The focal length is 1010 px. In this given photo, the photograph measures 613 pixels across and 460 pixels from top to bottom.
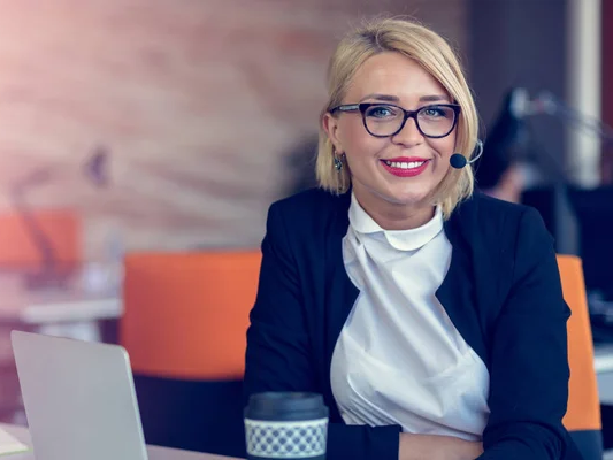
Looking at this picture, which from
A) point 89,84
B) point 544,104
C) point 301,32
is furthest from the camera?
point 301,32

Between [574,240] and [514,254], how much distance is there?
1.85 meters

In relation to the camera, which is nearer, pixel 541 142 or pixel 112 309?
pixel 112 309

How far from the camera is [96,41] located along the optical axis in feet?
18.6

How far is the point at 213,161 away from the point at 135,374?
13.1ft

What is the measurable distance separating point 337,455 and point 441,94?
588 millimetres

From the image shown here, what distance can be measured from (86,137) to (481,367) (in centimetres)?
438

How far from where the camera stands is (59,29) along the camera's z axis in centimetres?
548

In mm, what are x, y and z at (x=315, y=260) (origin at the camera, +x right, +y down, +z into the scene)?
(15, 51, 1688)

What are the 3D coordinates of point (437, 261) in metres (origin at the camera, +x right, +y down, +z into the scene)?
(0.22, 0.05, 1.67)

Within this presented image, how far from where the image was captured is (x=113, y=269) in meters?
4.86

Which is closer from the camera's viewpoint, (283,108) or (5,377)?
(5,377)

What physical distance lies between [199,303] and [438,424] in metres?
0.80

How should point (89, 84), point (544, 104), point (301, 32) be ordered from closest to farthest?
point (544, 104) → point (89, 84) → point (301, 32)

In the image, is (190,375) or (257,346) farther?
(190,375)

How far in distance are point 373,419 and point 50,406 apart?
633mm

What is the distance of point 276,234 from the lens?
1744mm

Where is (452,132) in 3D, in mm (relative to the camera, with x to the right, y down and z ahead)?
(234, -156, 1615)

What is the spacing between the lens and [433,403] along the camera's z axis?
1.58m

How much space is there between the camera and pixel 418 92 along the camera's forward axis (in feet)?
5.26

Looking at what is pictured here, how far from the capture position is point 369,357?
1.62 m

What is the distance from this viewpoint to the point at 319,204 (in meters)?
1.78

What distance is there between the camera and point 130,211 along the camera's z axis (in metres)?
5.86
